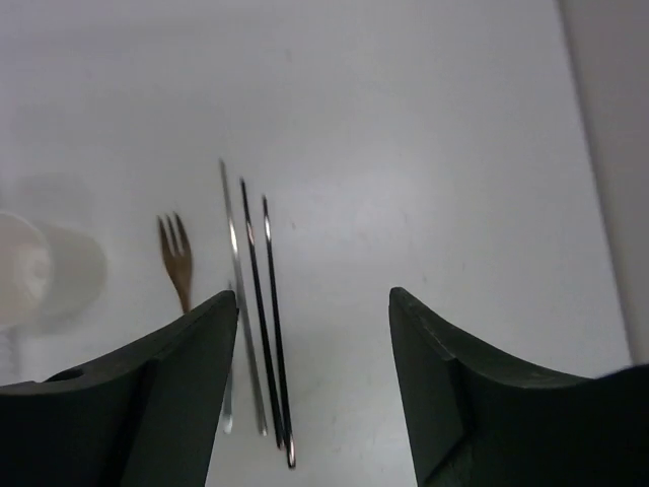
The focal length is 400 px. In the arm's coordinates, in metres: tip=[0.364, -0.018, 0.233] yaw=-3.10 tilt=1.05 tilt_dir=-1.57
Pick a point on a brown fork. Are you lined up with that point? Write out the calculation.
Brown fork: at (179, 259)
Going straight down, the gripper lands at: (306, 308)
Gap right in the picture ≈ -0.108 m
Gap up in the picture ≈ 0.043 m
Picture right, in the arm's axes = (cos(yaw), sin(yaw)) = (cos(-3.10), sin(-3.10)) = (-0.999, -0.042)
Picture up, in the arm's axes = (-sin(yaw), cos(yaw)) = (0.042, -0.999)
Move = gap right × picture right + gap up × picture up = -0.108 × (-0.999, -0.042) + 0.043 × (0.042, -0.999) = (0.110, -0.038) m
New position = tip + move = (0.364, -0.018) + (0.110, -0.038) = (0.474, -0.056) m
Length of the move = √(0.110² + (-0.038)²) = 0.116 m
Lined up (within 0.02 m)? 0.116 ≥ 0.02, so no
